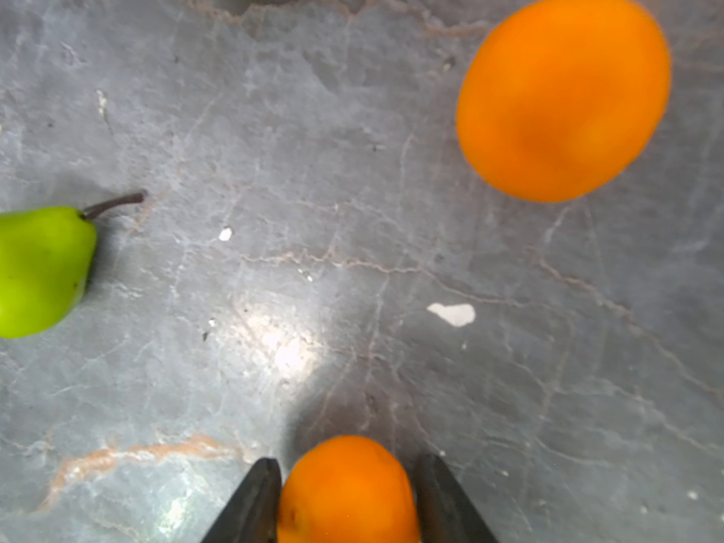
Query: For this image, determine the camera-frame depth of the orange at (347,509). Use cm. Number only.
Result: 7.2
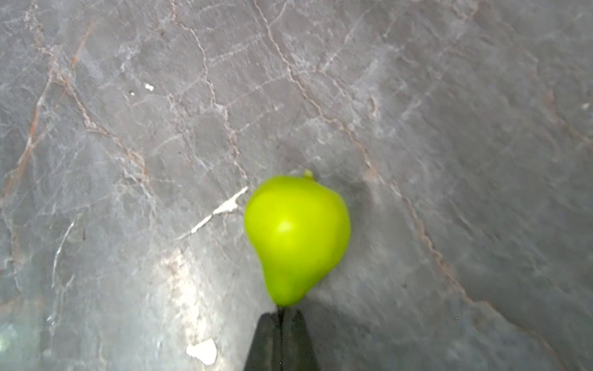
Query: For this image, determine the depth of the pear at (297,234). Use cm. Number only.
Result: 8.2
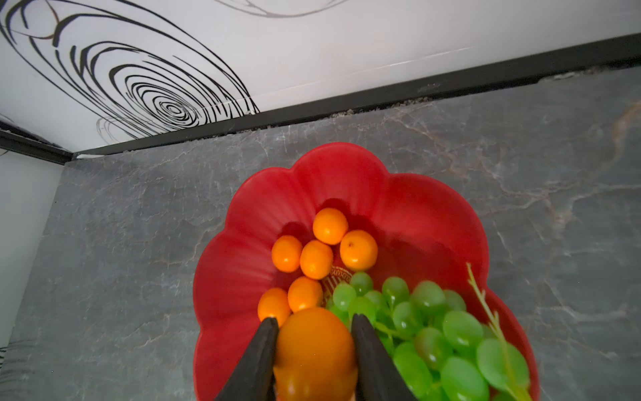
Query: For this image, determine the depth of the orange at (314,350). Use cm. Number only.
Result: 7.3
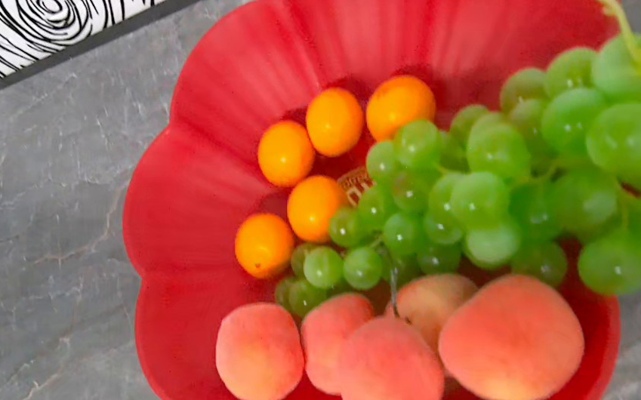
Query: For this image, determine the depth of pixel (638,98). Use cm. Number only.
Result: 16.6
